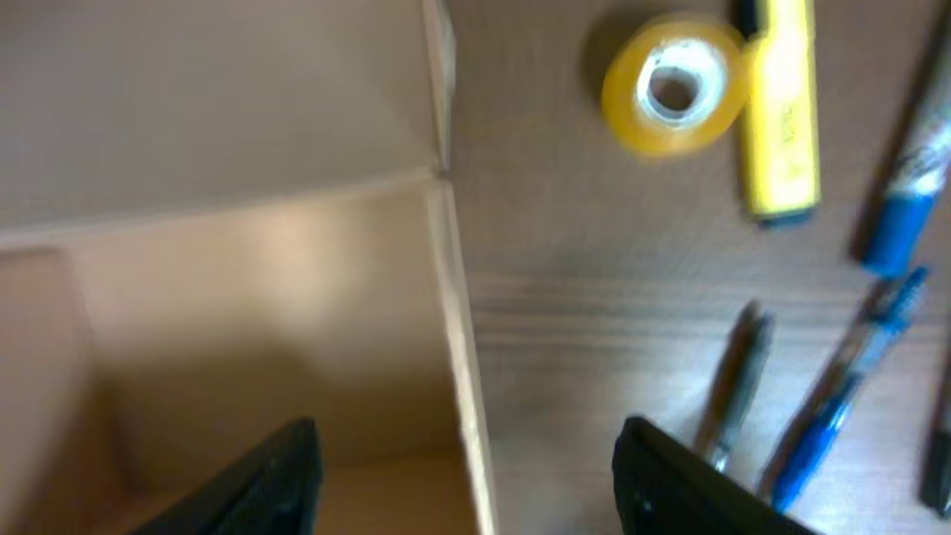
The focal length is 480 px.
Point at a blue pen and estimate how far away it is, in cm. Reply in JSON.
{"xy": [886, 324], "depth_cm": 23.3}
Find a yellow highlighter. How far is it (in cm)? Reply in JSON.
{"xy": [780, 141], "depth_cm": 20.9}
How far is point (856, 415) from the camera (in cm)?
24.7
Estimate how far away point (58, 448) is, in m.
0.216
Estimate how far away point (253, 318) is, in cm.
23.4
